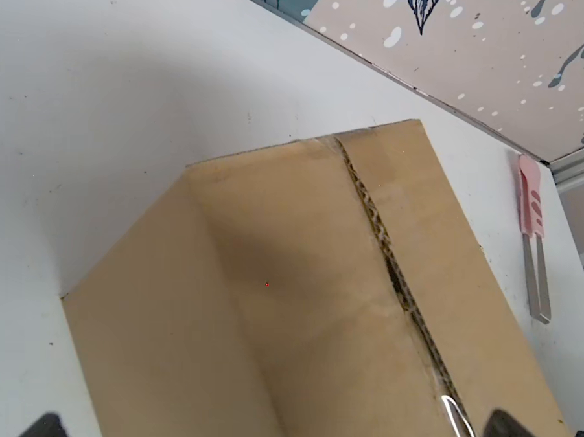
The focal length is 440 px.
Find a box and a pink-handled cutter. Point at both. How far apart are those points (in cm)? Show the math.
Box: pixel (289, 311), depth ≈ 12.6 cm
Pink-handled cutter: pixel (531, 173), depth ≈ 63.3 cm
Offset in the image plane ≈ 37.4 cm
Depth offset = 63.3 - 12.6 = 50.7 cm
Distance = sqrt(offset in the image plane^2 + depth offset^2) = sqrt(37.4^2 + 50.7^2) = 63.0 cm
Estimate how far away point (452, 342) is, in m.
0.16
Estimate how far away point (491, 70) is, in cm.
60.3
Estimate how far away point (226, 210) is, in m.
0.13
